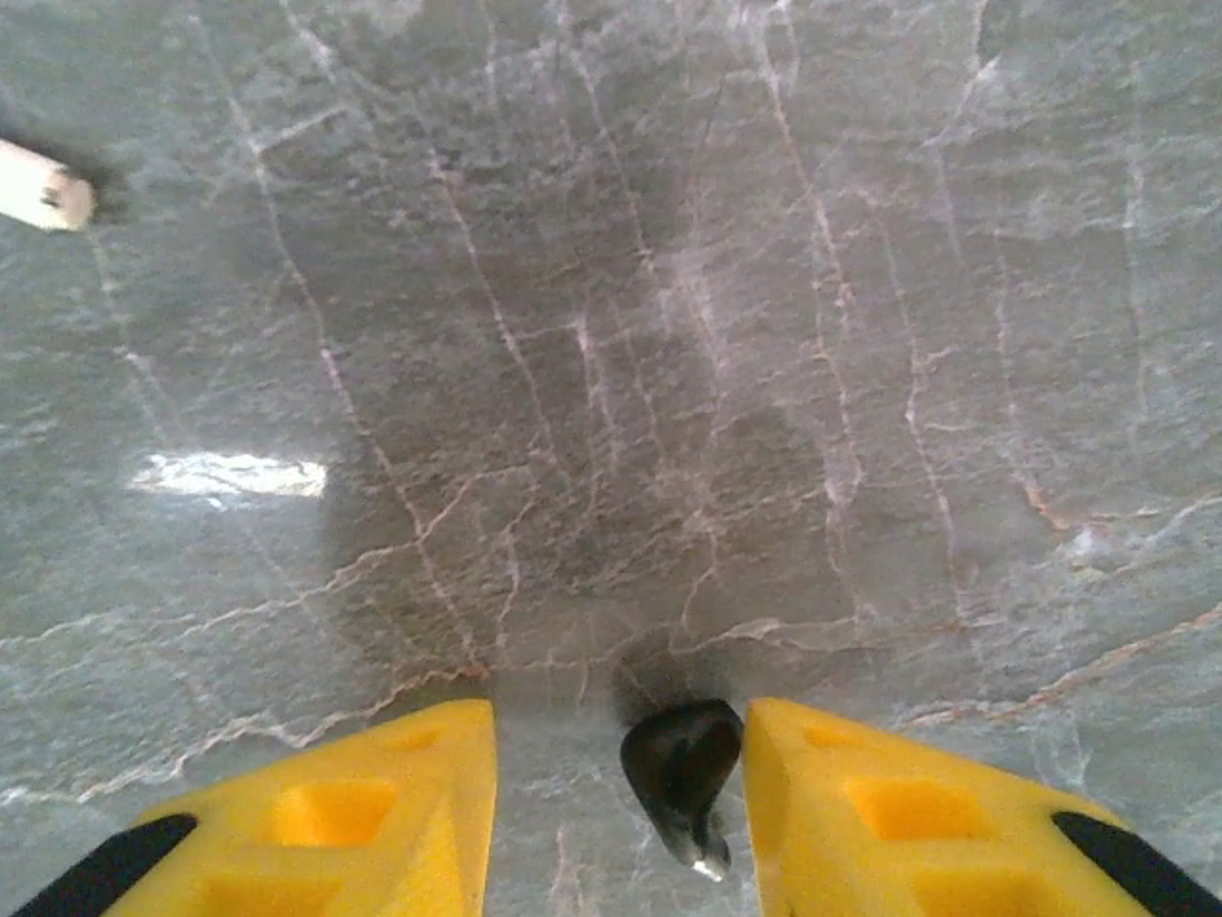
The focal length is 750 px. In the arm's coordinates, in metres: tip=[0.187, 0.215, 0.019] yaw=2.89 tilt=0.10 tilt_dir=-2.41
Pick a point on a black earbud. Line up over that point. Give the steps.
Black earbud: at (682, 767)
Where the gripper would land: (619, 701)
Error right in the picture ≈ 0.008 m
Error up in the picture ≈ -0.005 m
Picture right, in the arm's axes = (cos(yaw), sin(yaw)) = (cos(2.89), sin(2.89)) = (-0.969, 0.249)
Picture up, in the arm's axes = (-sin(yaw), cos(yaw)) = (-0.249, -0.969)
Move = error right × picture right + error up × picture up = 0.008 × (-0.969, 0.249) + (-0.005) × (-0.249, -0.969) = (-0.007, 0.007) m
Target = tip + move = (0.187, 0.215) + (-0.007, 0.007) = (0.180, 0.222) m
Distance to move = √((-0.007)² + 0.007²) = 0.010 m
Already lined up (within 0.02 m)? 0.010 < 0.02, so yes
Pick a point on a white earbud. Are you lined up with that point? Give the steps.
White earbud: at (39, 188)
Where the gripper would land: (619, 701)
Error right in the picture ≈ -0.054 m
Error up in the picture ≈ 0.065 m
Picture right, in the arm's axes = (cos(yaw), sin(yaw)) = (cos(2.89), sin(2.89)) = (-0.969, 0.249)
Picture up, in the arm's axes = (-sin(yaw), cos(yaw)) = (-0.249, -0.969)
Move = error right × picture right + error up × picture up = -0.054 × (-0.969, 0.249) + 0.065 × (-0.249, -0.969) = (0.036, -0.076) m
Target = tip + move = (0.187, 0.215) + (0.036, -0.076) = (0.223, 0.139) m
Distance to move = √(0.036² + (-0.076)²) = 0.084 m
Lined up (within 0.02 m)? 0.084 ≥ 0.02, so no
